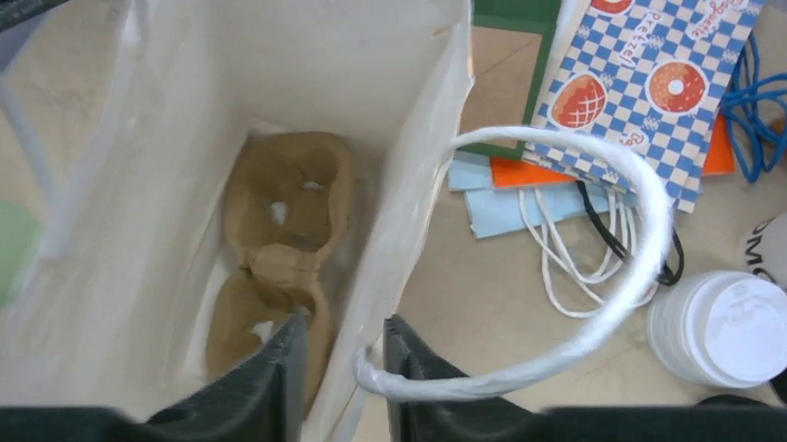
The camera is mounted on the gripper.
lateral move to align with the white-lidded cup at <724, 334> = right: 11.1 in
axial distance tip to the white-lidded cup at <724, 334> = 4.3 in
